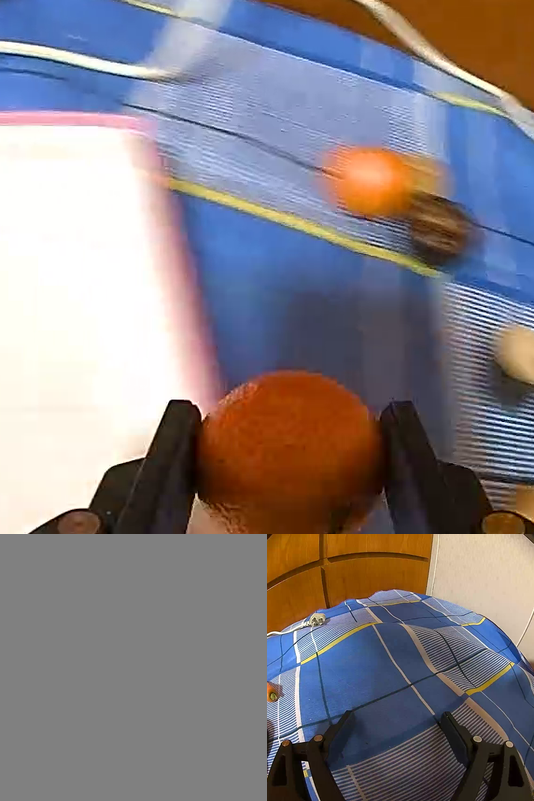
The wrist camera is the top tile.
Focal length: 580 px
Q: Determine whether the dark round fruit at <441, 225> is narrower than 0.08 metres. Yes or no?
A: yes
